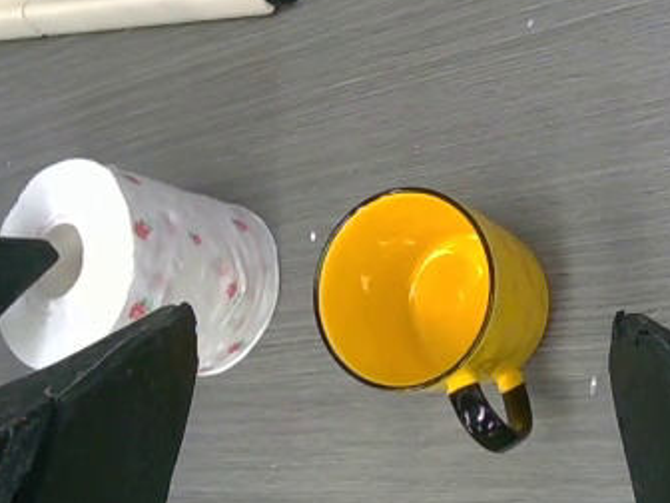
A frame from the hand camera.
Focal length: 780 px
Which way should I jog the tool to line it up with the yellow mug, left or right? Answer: Right for the yellow mug.
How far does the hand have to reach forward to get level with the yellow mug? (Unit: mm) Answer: 157mm ahead.
